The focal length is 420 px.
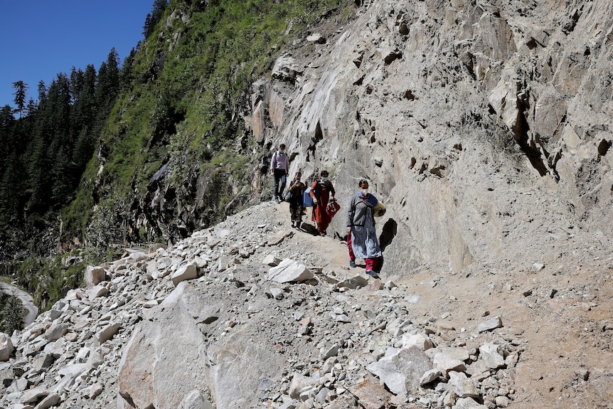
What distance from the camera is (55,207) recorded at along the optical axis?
6981cm

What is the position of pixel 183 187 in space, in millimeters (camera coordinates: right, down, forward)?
(-6066, -844, 20938)

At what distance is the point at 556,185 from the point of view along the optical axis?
5.87m

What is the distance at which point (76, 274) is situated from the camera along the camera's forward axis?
30.0 metres

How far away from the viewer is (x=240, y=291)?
7078 millimetres

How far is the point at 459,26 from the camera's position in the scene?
26.2 feet

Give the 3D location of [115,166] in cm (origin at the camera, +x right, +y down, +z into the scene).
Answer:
(-2012, -397, 4462)

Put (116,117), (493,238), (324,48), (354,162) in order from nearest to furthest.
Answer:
(493,238) < (354,162) < (324,48) < (116,117)

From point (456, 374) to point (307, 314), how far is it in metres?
2.65

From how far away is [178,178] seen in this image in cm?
2217

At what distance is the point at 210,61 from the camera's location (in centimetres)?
3012

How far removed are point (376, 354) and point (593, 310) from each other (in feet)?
7.31

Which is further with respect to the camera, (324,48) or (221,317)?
(324,48)

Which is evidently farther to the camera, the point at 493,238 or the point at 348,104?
the point at 348,104

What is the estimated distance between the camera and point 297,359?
18.1 feet

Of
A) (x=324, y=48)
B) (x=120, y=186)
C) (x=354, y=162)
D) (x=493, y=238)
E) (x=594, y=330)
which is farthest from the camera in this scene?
(x=120, y=186)

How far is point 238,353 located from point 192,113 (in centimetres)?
2369

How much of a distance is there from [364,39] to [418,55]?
11.3 feet

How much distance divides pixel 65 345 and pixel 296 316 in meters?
6.01

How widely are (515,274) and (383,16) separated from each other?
28.3 feet

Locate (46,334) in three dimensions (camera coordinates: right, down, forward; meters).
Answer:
(-5.92, 2.96, 9.64)

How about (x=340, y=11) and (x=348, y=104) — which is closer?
(x=348, y=104)

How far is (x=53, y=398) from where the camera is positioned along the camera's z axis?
7332 mm
